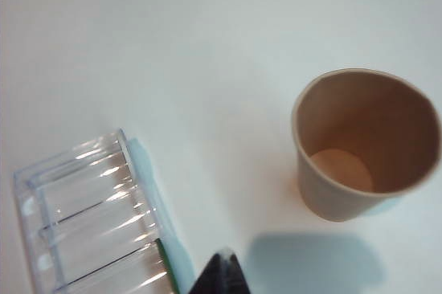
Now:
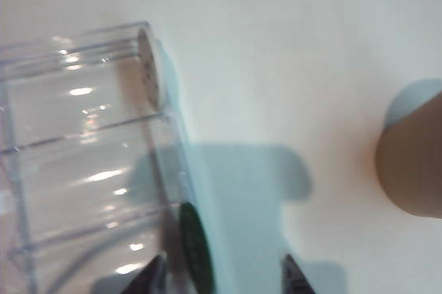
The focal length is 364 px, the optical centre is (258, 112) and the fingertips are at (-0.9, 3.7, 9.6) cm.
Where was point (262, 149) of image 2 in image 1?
[215, 197]
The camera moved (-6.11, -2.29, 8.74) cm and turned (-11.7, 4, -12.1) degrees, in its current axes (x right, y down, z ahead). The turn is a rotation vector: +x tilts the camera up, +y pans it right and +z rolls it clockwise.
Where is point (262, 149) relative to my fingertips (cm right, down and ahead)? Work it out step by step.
Same point in image 1: (215, 197)
Lens distortion: small
With the camera's turn undone = (215, 197) rotated by (11.7, -4, 12.1) degrees = (181, 109)
Disparity in x = 181 - 262 = -81 px
Pixels from centre = 181 - 258 = -77 px
Depth = (focal length * move right - pixels from centre * move ahead) / disparity = (364 * (-6.11) - (-77) * 8.74) / (-81) = (-2224.04 - (-672.98)) / (-81) = -1551.06 / (-81) = 19.1 cm
Right of the camera = (x - centre x) * depth / focal length = (262 - 258) * 19.1 / 364 = 0.2 cm
Down from the camera = (y - centre y) * depth / focal length = (149 - 112) * 19.1 / 364 = 1.9 cm
Offset = (right, down, depth) - fingertips = (0.2, 1.9, 19.1) - (-0.9, 3.7, 9.6) = (1.1, -1.8, 9.5) cm
Between the fingers? no
